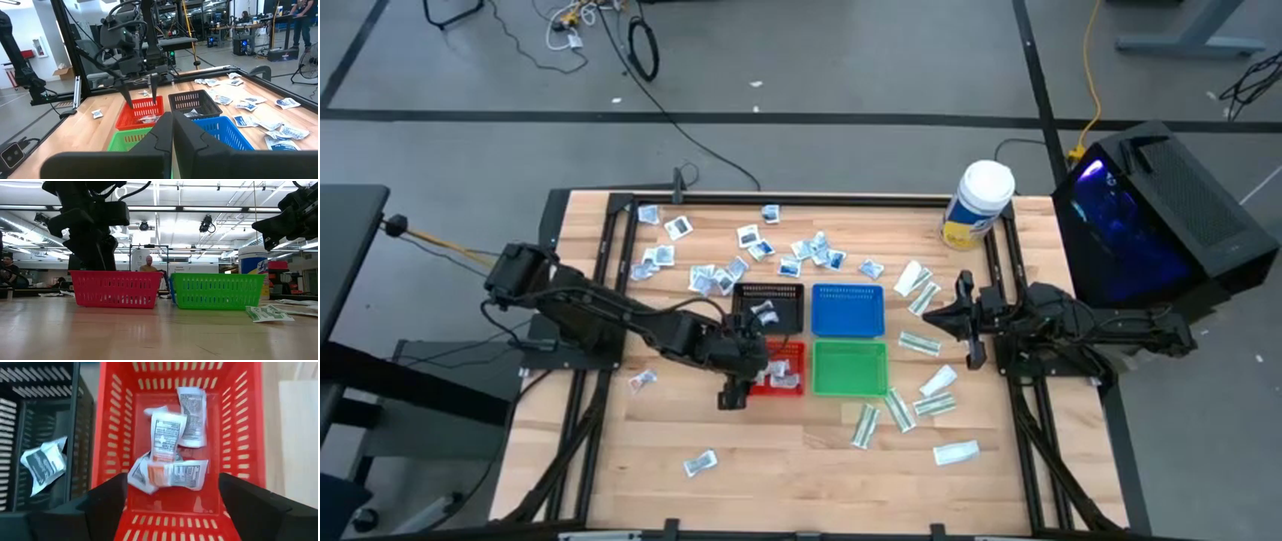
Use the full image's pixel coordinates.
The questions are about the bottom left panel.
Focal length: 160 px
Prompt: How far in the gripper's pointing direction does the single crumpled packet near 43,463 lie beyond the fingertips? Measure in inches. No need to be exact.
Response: 2 inches

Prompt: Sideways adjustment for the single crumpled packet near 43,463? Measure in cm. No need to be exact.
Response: 13 centimeters to the left

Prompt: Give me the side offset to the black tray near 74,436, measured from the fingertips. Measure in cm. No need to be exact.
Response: 7 centimeters to the left

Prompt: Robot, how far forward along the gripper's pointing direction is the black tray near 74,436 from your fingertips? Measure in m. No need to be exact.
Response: 0.02 meters

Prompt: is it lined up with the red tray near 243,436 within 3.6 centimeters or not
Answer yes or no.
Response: No

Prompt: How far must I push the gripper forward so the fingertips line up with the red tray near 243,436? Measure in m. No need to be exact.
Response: 0.02 meters

